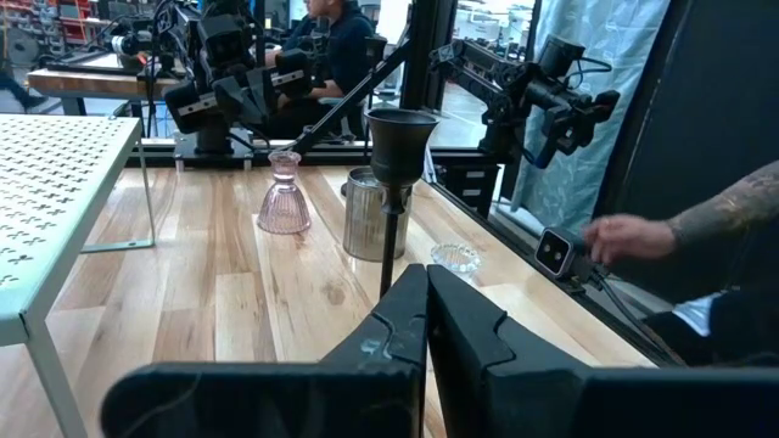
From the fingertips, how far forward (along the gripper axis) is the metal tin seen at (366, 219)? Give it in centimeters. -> 33.1cm
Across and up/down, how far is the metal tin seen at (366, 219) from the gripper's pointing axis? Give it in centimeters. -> 4.0cm to the left, 9.5cm down
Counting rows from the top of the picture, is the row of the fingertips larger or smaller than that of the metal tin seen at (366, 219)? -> larger
